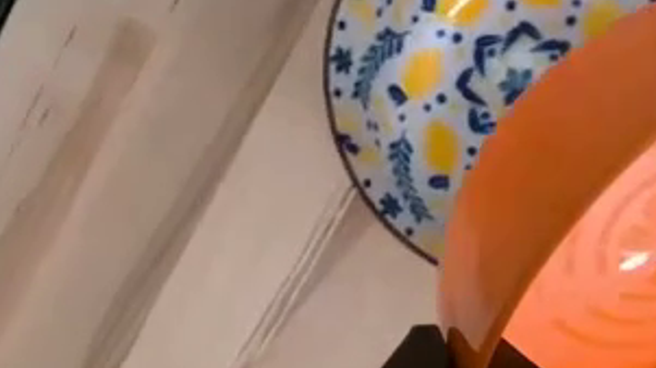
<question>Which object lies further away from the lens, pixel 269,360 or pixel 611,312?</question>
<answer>Pixel 269,360 is the more distant one.</answer>
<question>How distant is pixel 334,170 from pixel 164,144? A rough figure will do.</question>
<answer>My estimate is 63 mm.</answer>
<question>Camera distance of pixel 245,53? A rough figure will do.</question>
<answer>Roughly 260 mm.</answer>
